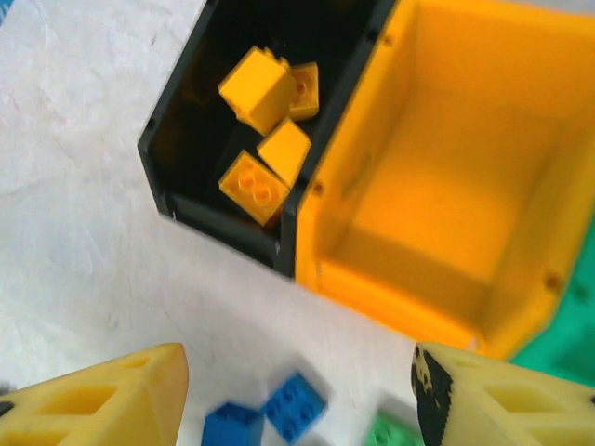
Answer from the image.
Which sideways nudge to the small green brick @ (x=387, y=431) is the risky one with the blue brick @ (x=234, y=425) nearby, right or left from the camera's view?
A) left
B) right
A)

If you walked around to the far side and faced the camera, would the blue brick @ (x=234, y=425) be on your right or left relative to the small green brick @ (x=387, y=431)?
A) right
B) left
A)

